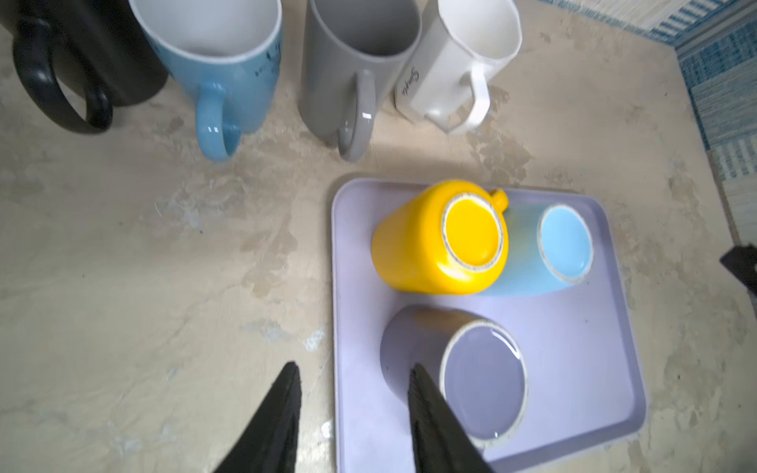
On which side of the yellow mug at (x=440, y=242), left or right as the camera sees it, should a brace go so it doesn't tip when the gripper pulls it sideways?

Left.

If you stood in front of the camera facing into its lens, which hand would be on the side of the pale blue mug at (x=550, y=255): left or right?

Left.

